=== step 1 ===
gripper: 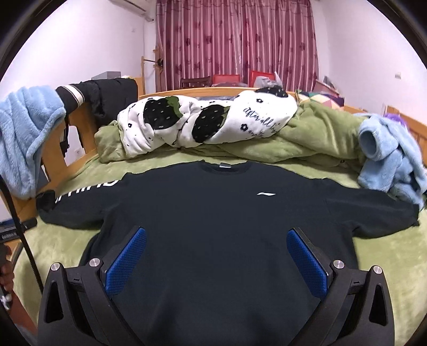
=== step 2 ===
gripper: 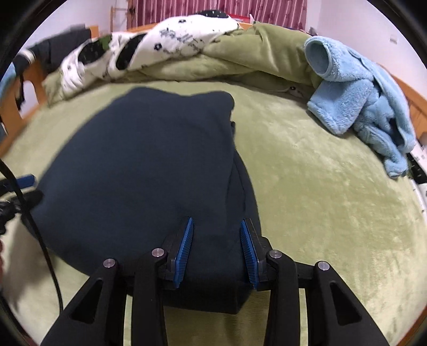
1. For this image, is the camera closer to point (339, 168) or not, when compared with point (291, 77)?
Yes
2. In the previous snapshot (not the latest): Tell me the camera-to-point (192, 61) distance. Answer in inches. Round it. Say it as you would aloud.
Seventy-three inches
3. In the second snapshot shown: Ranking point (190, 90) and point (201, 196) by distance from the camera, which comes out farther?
Point (190, 90)
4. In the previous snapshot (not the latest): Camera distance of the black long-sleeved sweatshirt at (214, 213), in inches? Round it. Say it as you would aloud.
Fourteen inches
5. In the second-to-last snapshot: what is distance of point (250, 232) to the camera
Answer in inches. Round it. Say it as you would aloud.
Thirteen inches
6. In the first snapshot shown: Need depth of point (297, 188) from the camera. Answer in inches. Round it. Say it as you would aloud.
Seventeen inches
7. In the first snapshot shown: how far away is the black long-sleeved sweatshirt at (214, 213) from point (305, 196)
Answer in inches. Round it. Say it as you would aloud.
Ten inches
